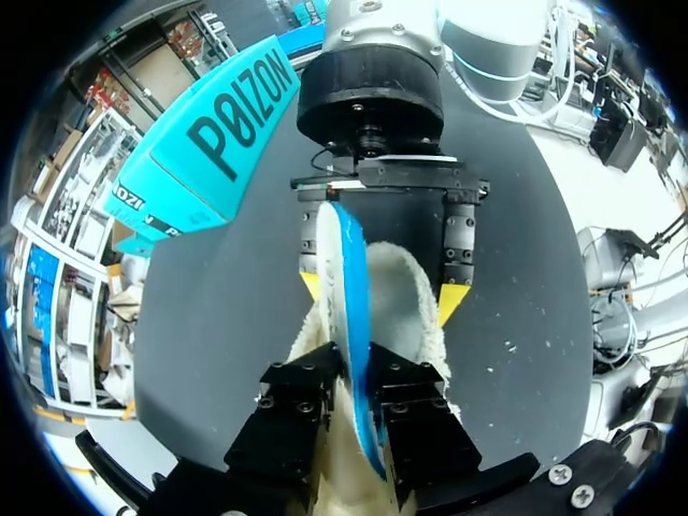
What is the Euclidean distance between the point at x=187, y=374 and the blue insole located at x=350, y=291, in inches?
10.9 in
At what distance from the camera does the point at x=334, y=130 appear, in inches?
4.0 in
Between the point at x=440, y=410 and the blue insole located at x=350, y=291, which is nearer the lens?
The point at x=440, y=410
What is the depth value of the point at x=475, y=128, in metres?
0.225 m
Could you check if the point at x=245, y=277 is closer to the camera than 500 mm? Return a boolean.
True
